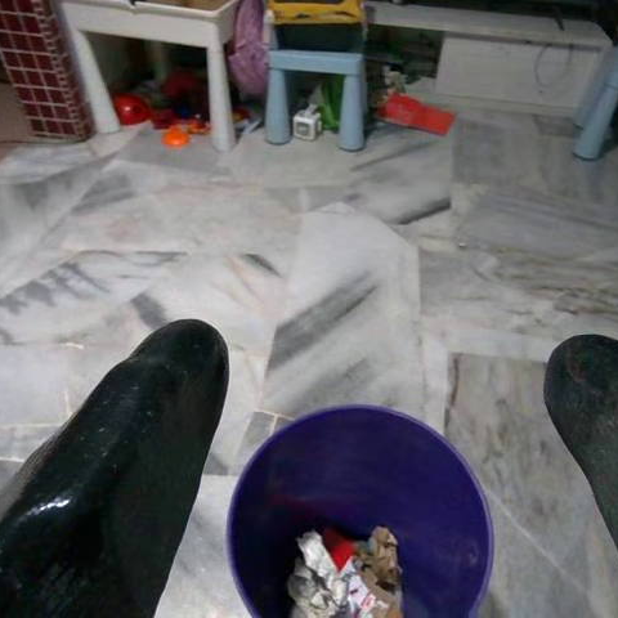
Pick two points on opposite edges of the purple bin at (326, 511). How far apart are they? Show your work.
Physical span ≈ 27.7 cm
Edges: (231, 511), (488, 511)
Span in pixels = 488 - 231 = 257 px
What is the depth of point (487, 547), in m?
0.54
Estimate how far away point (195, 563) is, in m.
0.80
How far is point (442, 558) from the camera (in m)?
0.68
